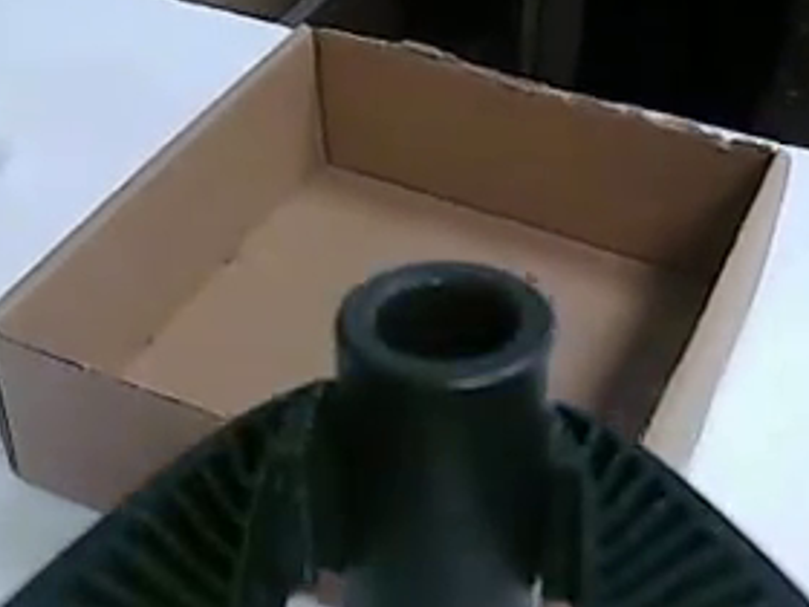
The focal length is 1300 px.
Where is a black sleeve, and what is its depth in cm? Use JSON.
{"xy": [443, 478], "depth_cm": 12.4}
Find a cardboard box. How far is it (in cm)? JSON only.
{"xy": [278, 267], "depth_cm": 38.8}
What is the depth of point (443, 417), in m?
0.120
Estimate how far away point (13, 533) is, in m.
0.312
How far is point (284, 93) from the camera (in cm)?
39.1
